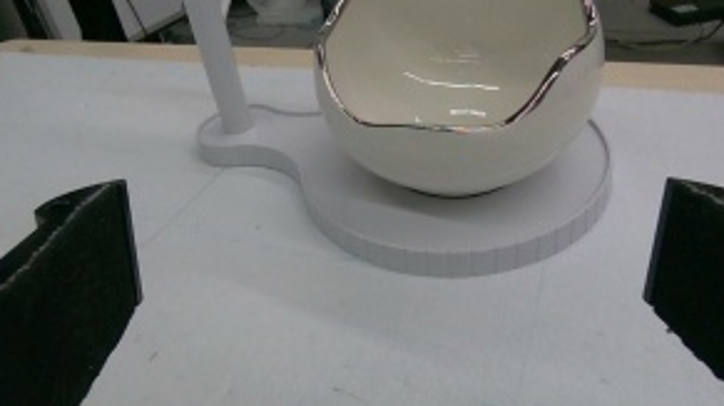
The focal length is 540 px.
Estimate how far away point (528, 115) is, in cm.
21.1
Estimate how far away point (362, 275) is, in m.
0.256
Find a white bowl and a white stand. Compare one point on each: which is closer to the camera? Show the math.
White bowl: pixel (459, 51), depth ~ 30.3 cm
White stand: pixel (411, 232), depth ~ 25.4 cm
Comparison: 25.4 < 30.3
Answer: white stand
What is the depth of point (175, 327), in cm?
24.7
